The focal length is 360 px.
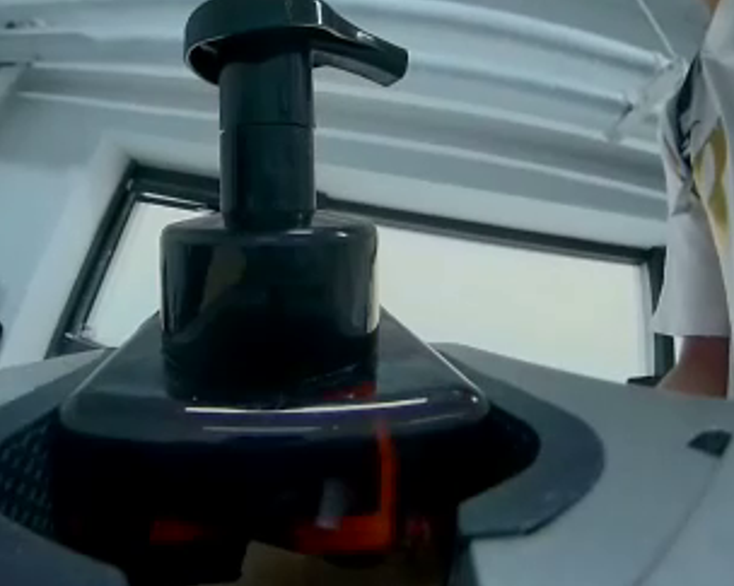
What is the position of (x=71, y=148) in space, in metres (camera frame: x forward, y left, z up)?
(1.091, 1.199, 0.530)

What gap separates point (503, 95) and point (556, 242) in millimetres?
800

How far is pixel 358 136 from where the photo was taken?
1301mm

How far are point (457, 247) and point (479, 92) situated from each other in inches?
26.23

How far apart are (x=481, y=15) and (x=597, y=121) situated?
0.633 m

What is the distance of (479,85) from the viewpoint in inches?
42.23

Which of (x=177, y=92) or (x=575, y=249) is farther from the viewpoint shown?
(x=575, y=249)

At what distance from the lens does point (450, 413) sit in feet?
0.310

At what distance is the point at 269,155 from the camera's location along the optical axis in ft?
0.279

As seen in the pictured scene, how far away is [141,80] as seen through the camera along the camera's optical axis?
1.147 metres

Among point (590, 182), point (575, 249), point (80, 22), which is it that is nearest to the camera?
point (80, 22)

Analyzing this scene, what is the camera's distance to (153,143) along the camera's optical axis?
120.9 centimetres

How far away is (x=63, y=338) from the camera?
1177mm

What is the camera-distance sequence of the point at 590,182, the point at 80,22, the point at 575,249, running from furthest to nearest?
the point at 575,249 > the point at 590,182 > the point at 80,22

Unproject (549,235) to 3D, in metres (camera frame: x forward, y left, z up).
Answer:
(1.669, -0.830, 0.221)

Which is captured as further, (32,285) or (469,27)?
(32,285)

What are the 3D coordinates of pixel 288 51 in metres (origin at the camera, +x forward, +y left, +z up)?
(0.079, 0.018, 0.061)

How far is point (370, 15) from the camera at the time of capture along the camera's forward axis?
2.754 ft

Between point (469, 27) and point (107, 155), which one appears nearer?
point (469, 27)

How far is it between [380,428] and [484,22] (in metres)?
1.137

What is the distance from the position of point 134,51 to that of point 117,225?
2.485 feet

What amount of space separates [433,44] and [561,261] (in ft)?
3.744

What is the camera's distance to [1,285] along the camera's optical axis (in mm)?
940
